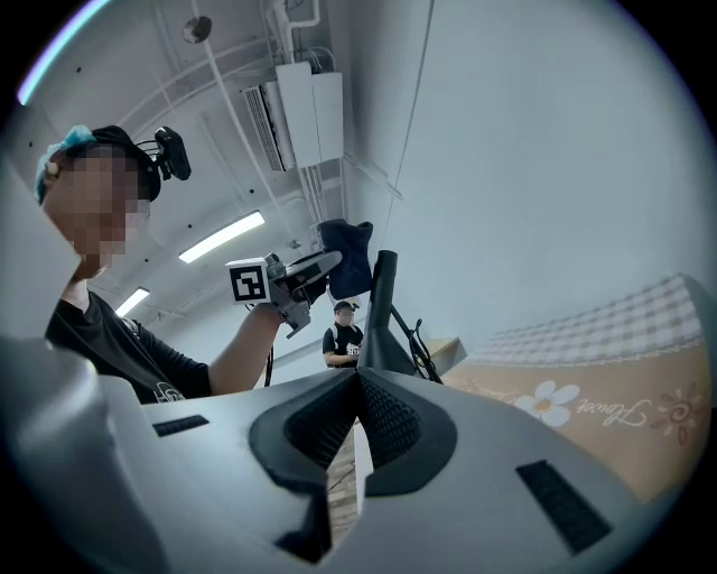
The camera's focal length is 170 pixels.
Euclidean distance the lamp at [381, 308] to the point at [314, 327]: 266 cm.
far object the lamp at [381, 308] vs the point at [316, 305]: The point at [316, 305].
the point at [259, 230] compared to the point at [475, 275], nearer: The point at [475, 275].
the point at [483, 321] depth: 105 cm.
